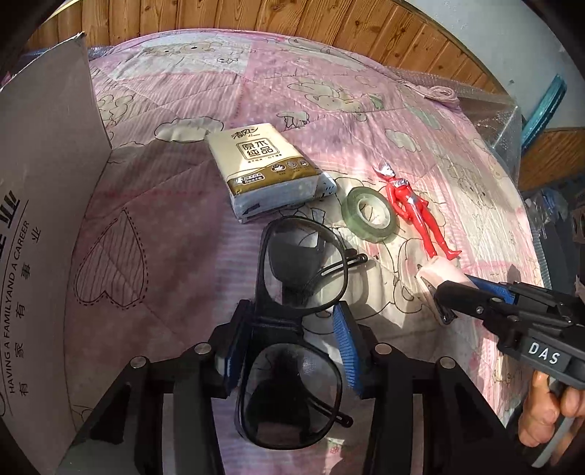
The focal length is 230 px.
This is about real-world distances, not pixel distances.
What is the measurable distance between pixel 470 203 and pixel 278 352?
328 millimetres

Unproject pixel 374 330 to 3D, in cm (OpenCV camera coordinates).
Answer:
(5.5, 5.5, 13.6)

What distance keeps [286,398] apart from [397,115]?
1.310 feet

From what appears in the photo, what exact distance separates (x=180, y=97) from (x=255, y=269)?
0.215 meters

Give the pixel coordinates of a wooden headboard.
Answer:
(255,18)

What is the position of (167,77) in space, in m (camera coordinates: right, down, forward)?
(-0.168, -0.228, 0.201)

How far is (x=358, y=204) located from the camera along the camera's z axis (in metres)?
0.176

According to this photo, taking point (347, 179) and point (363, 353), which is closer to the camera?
point (363, 353)

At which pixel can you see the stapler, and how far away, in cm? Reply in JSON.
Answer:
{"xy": [438, 274], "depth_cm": 14.0}

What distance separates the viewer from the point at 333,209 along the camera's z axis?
0.169 metres

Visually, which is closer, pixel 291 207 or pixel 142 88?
pixel 291 207

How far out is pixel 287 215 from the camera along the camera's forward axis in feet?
0.508

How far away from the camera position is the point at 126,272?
11.0 centimetres

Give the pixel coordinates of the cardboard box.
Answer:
[44,226]

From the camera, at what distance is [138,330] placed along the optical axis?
9.9 centimetres

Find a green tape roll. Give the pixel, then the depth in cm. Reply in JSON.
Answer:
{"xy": [369, 213], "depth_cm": 17.8}

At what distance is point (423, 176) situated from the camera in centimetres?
23.2

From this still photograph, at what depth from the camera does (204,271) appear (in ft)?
0.410

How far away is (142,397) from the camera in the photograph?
47 mm

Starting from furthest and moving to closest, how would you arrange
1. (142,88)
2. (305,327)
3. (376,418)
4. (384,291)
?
(142,88), (384,291), (305,327), (376,418)

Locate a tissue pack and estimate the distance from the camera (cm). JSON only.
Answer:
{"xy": [263, 171], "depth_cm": 12.1}

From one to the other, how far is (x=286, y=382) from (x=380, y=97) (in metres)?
0.420
